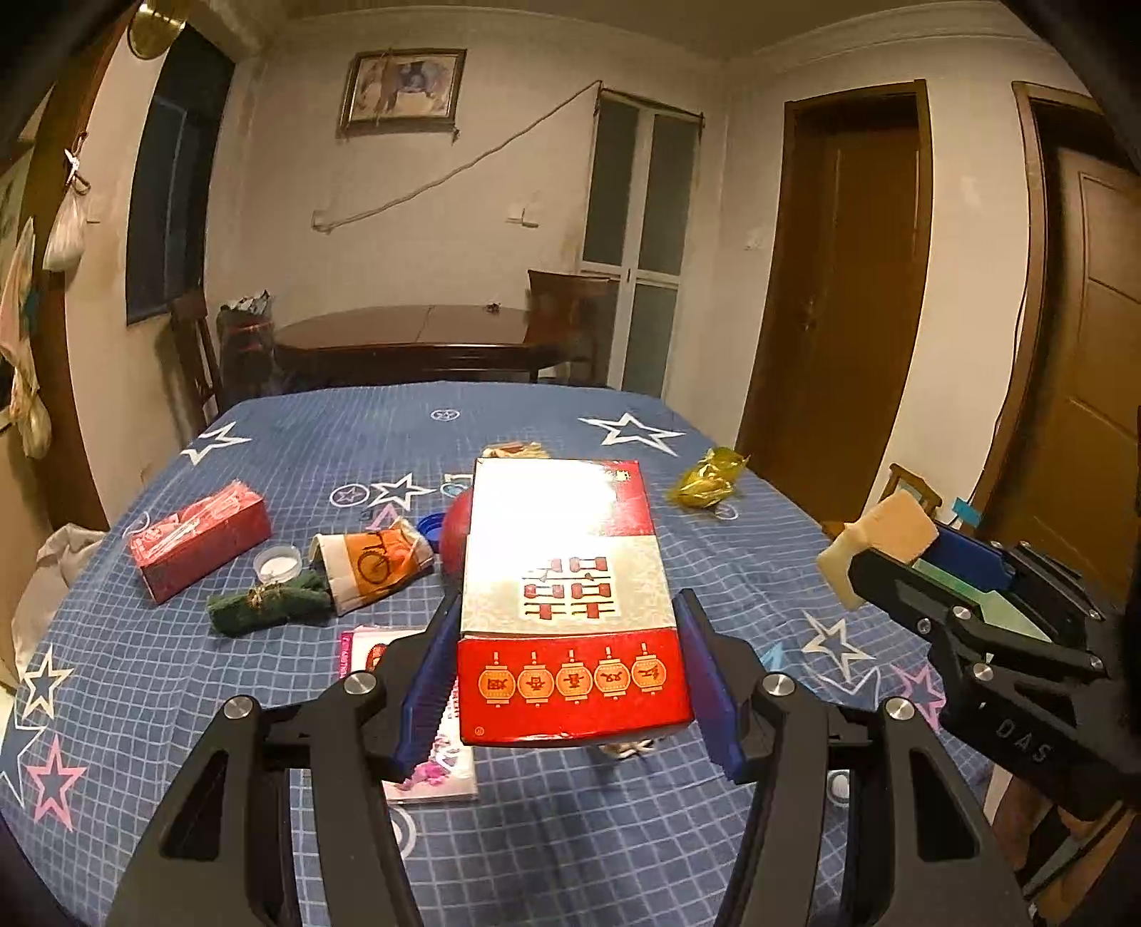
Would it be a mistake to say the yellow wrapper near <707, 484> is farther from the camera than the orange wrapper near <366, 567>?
No

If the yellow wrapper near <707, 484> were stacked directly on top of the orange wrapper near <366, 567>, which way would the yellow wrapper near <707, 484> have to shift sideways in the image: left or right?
Left

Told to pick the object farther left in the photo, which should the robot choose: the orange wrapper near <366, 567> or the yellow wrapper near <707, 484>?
The orange wrapper

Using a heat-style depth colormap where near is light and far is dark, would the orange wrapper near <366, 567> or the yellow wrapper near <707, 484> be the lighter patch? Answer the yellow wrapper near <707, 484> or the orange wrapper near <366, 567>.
The orange wrapper

